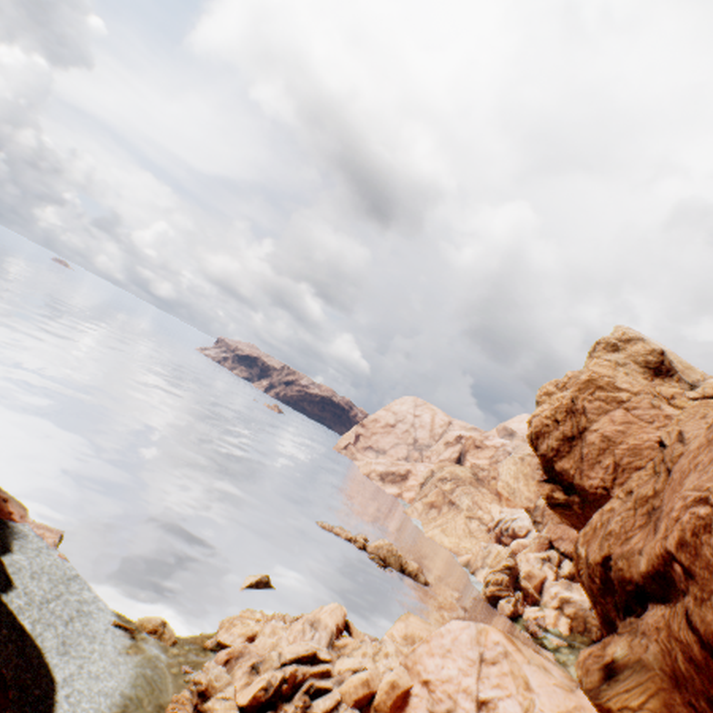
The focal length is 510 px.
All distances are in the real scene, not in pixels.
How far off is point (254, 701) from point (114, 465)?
1342 inches

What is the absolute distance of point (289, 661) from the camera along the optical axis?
26.0 meters

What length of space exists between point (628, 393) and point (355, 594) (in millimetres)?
34552

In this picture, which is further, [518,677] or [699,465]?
[518,677]

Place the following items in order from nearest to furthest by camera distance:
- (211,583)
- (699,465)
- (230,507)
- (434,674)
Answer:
(699,465) < (434,674) < (211,583) < (230,507)

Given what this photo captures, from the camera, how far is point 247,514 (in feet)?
194

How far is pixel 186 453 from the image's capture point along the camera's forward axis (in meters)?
69.1

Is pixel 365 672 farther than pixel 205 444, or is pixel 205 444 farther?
pixel 205 444

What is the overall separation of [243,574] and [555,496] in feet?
107

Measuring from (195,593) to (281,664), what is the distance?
1330 centimetres

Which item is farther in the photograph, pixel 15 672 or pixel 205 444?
pixel 205 444

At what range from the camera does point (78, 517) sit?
38222 mm

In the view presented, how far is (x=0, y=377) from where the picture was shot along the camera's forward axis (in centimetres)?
5875

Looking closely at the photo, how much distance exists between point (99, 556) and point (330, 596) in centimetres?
2256

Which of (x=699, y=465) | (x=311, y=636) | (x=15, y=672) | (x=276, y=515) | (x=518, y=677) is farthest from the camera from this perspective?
(x=276, y=515)

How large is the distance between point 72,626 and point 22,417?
32828 millimetres

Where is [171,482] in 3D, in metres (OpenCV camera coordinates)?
(-20.12, 13.75, 55.71)

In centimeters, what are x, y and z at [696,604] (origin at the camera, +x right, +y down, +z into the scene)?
(946, 691, 1428)

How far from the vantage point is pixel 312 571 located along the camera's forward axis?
2075 inches

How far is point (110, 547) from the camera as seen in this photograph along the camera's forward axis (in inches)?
1443

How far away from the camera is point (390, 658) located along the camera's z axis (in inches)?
1067

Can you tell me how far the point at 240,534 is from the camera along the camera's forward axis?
51.7m

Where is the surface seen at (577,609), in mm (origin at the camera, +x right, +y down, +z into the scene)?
(32394, 37071, 75262)
